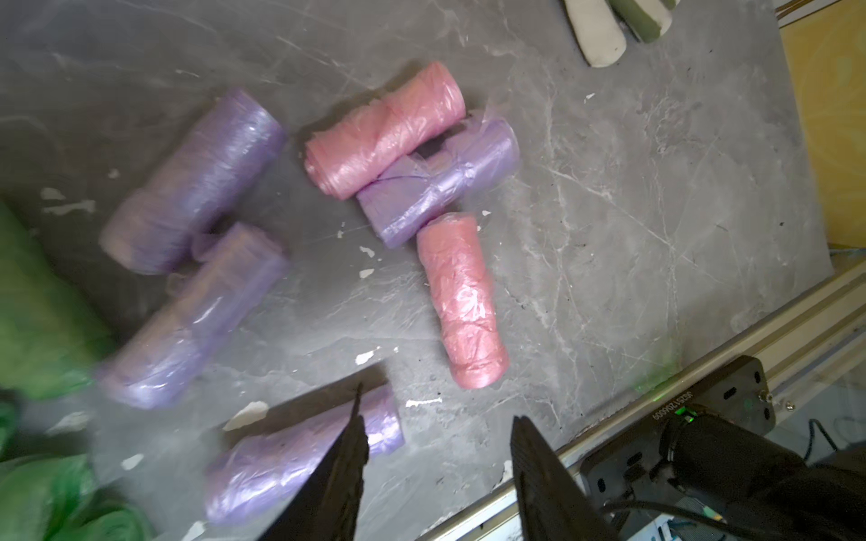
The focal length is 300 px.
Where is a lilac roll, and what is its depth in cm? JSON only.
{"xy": [440, 183], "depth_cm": 18.3}
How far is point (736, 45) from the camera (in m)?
0.282
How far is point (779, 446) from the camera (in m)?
0.207
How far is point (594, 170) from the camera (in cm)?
24.7
